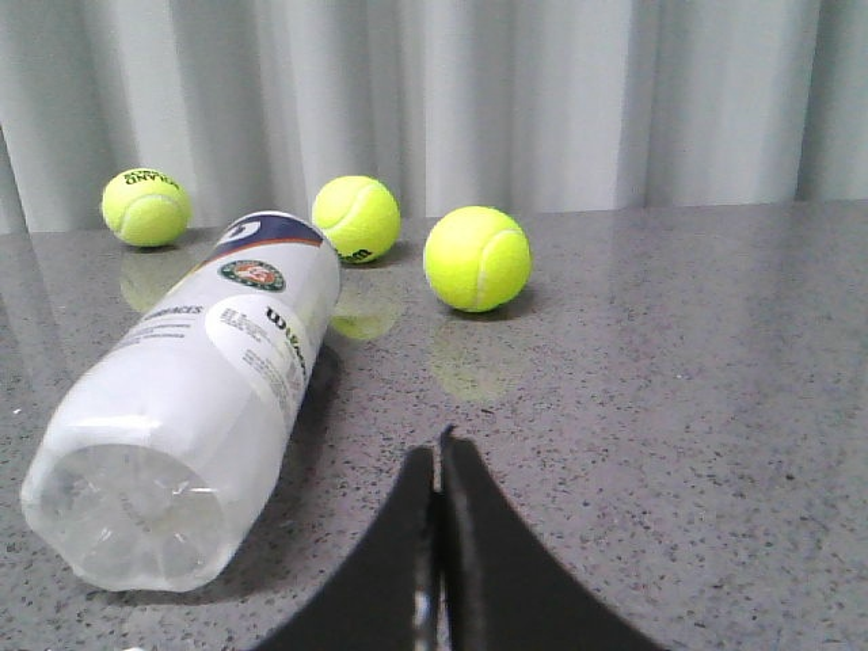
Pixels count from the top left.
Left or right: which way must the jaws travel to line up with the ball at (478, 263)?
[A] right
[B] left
A
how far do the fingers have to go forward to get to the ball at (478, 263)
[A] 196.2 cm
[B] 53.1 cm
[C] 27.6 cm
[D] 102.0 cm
C
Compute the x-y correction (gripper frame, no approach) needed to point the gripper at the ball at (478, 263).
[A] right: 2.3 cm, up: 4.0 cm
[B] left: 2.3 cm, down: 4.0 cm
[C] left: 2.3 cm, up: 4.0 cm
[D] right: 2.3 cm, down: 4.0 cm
D
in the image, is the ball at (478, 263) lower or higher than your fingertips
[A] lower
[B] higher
B
